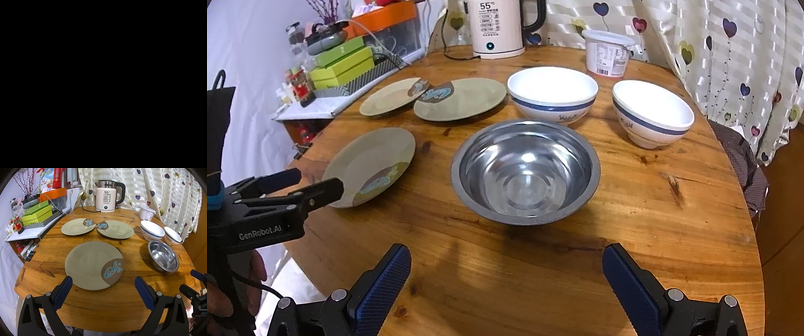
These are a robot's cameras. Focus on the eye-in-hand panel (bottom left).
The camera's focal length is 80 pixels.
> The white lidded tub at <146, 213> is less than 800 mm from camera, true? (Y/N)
Y
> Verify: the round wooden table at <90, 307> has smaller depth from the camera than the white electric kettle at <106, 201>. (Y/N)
Y
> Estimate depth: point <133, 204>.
about 600 mm
